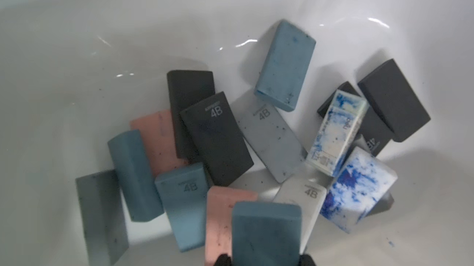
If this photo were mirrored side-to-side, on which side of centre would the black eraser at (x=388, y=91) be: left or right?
Left.
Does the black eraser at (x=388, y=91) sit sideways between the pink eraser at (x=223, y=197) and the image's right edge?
Yes.
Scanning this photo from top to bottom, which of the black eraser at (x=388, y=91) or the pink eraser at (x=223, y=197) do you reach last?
The pink eraser.
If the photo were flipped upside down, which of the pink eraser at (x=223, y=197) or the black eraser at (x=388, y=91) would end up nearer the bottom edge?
The black eraser.
